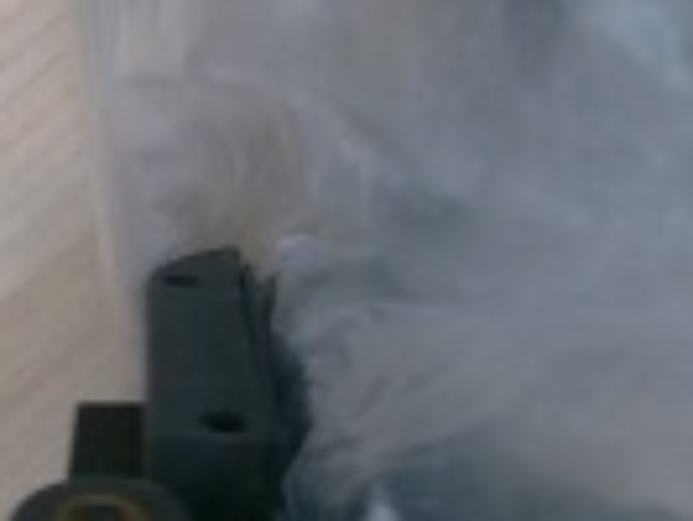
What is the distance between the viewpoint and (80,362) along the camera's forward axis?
0.11 m

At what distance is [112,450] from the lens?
88 millimetres

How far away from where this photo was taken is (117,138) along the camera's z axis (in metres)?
0.10

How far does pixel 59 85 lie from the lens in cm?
11.0

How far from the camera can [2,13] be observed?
0.371ft

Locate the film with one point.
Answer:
(325, 507)

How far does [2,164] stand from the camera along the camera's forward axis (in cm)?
11.3

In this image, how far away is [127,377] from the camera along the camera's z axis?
0.363 feet
